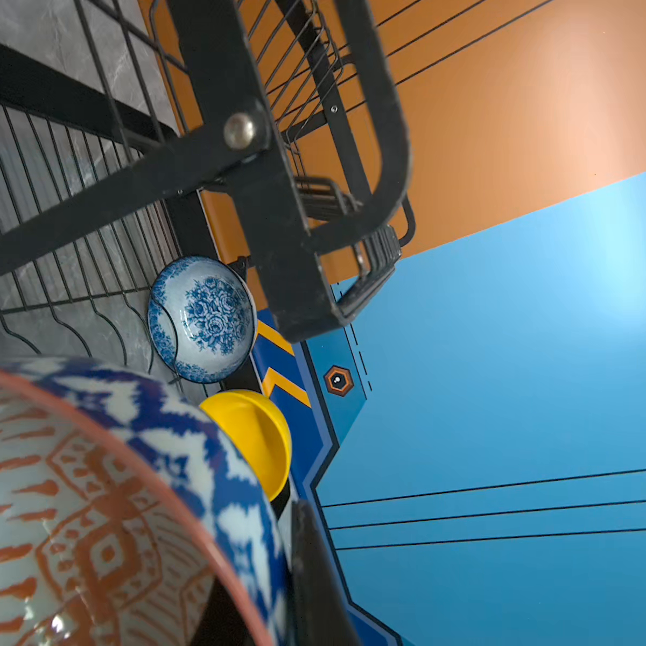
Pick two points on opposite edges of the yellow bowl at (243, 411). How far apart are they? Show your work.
Real size: about 9.2 cm
Edge pixels: (226, 391), (288, 472)
Size in the image = sqrt((288 - 226)^2 + (472 - 391)^2) = 102 px
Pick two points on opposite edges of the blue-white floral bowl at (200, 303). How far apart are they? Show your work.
Real size: about 11.0 cm
Edge pixels: (164, 360), (237, 276)
Size in the image = sqrt((237 - 164)^2 + (360 - 276)^2) = 111 px
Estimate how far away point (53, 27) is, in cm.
37.5
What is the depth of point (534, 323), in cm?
45.7
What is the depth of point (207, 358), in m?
0.39
